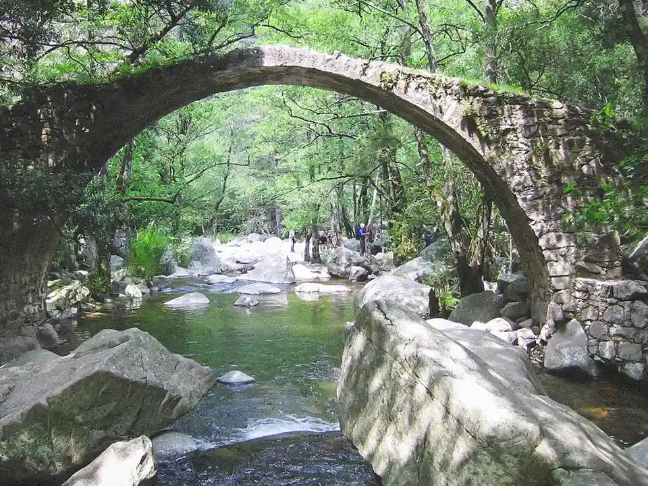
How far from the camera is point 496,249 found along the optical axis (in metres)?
12.3

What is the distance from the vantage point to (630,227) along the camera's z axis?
4.16 meters

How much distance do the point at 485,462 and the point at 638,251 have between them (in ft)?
15.0

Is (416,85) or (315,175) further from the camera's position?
(315,175)

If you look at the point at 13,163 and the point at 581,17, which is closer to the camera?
the point at 13,163

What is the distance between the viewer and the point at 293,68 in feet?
27.5

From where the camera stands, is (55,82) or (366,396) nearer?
(366,396)

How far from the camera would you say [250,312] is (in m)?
11.6

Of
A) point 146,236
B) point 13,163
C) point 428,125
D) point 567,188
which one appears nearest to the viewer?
point 567,188

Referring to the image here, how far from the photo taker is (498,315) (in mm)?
9064

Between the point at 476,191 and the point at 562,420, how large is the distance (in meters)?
7.91

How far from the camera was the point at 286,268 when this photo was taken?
721 inches

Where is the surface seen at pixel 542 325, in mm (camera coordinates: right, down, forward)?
(2995, 1118, 8213)

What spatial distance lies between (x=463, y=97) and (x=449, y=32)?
16.9 ft

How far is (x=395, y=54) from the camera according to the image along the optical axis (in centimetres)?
1283

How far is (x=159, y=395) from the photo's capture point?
4.41m

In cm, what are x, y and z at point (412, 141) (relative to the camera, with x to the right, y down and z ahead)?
(229, -266, 1483)

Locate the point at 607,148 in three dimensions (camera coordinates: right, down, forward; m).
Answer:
(3.75, -1.27, 7.83)

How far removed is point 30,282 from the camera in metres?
8.08

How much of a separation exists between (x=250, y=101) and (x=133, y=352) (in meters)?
16.7

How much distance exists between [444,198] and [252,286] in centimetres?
733

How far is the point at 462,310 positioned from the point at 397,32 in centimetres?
732

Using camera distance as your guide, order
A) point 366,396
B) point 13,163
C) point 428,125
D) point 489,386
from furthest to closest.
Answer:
1. point 428,125
2. point 13,163
3. point 366,396
4. point 489,386
